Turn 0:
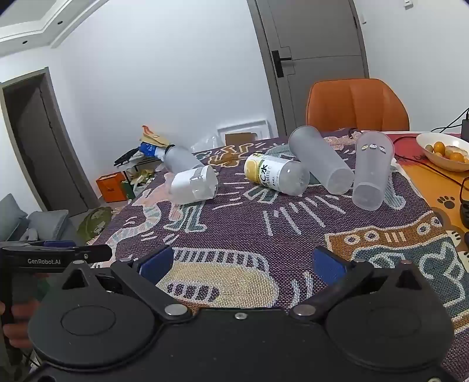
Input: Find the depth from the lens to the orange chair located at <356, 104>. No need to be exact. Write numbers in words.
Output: Seventy-nine centimetres
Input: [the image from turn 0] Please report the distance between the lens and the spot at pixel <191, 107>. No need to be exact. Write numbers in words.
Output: One hundred eighty-five centimetres
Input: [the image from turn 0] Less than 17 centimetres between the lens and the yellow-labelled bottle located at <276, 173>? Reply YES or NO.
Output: NO
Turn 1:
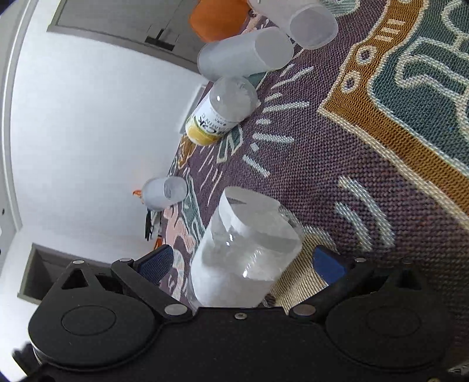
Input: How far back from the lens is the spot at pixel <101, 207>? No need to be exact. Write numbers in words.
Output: Two hundred centimetres
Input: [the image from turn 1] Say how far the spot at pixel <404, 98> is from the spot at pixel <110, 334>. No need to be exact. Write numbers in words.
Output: Eighteen centimetres
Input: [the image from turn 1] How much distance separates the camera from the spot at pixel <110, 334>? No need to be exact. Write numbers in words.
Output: Four centimetres
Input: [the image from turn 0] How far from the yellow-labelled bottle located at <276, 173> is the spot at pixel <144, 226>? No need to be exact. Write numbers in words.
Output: Twenty-nine centimetres
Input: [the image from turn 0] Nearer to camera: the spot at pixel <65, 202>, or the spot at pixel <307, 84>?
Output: The spot at pixel <307, 84>
